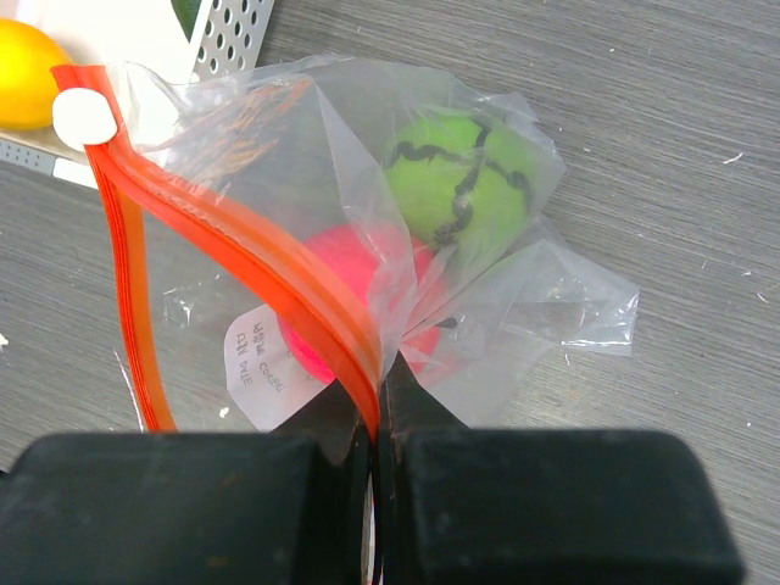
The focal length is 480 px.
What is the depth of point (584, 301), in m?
0.309
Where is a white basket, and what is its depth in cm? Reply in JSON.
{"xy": [99, 31], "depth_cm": 34.4}
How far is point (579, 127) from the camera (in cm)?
30.7
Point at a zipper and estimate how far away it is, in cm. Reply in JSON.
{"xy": [299, 304], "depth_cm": 9.4}
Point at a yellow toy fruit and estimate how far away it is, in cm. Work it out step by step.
Pixel: (31, 54)
Edges: (35, 28), (35, 128)
Size in the image = 128 - 28 = 100 px
Physical size ~ 6.1 cm
Depth = focal length * physical size / size in the image = 480 * 6.1 / 100 = 29.3 cm
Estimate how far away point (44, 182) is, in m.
0.357
